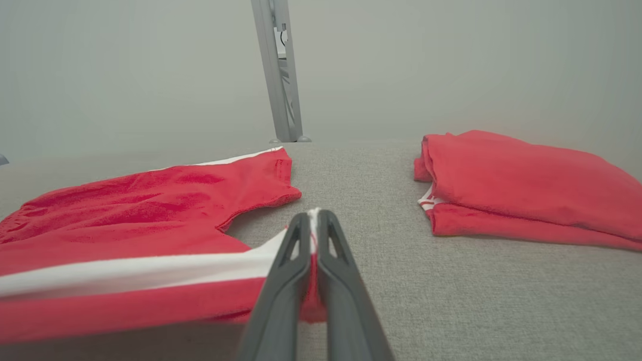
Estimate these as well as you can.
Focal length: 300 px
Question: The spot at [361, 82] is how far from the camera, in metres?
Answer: 0.695

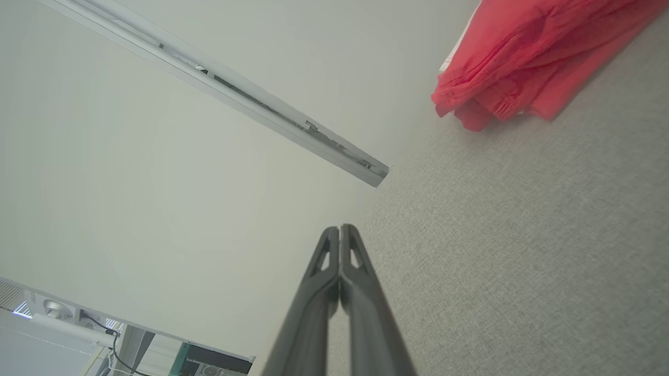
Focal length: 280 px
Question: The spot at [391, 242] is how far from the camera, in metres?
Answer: 0.313

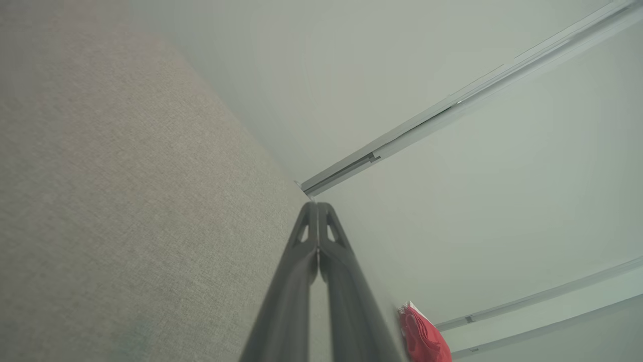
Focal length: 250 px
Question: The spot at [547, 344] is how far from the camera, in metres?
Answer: 0.980

